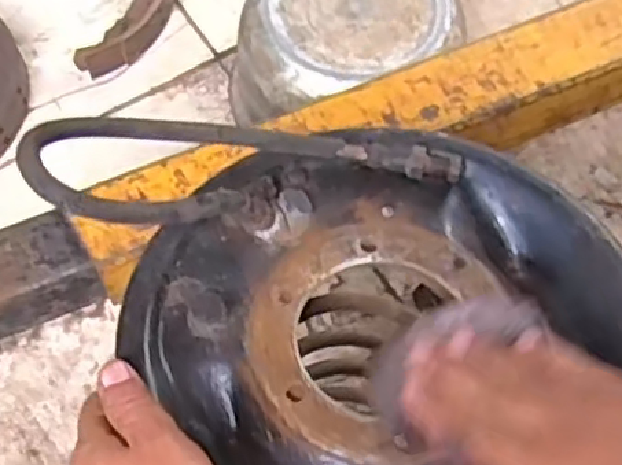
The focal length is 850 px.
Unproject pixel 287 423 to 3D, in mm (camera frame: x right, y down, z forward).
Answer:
(-12, 94, 417)

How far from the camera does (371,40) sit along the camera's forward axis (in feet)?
2.506

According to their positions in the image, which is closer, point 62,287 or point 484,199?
point 484,199

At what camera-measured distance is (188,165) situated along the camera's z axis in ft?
2.141

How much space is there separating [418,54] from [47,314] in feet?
1.268

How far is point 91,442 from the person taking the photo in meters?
0.382

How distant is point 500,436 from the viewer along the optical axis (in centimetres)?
39.3

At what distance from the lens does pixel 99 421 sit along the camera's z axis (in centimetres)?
39.6

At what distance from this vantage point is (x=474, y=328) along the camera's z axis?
44.0 cm

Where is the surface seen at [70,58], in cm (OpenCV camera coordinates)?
(-25.5, -18.4, 89.1)

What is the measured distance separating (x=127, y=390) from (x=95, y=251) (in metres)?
0.231

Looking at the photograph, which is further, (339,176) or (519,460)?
(339,176)

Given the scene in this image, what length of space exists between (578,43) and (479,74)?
0.087m

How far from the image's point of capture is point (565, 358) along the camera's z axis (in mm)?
421

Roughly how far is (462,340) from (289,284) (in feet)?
0.313

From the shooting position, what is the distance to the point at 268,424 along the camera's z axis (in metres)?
0.418

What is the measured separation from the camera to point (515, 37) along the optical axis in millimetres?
717

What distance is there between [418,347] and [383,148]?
126 millimetres

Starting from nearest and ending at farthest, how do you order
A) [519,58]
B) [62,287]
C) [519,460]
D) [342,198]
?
[519,460], [342,198], [62,287], [519,58]

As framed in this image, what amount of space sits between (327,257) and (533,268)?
4.60 inches

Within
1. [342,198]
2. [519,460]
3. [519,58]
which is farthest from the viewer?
[519,58]

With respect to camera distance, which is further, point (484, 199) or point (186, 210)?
point (484, 199)

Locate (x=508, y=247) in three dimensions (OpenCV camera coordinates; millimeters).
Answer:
(111, 9, 494)
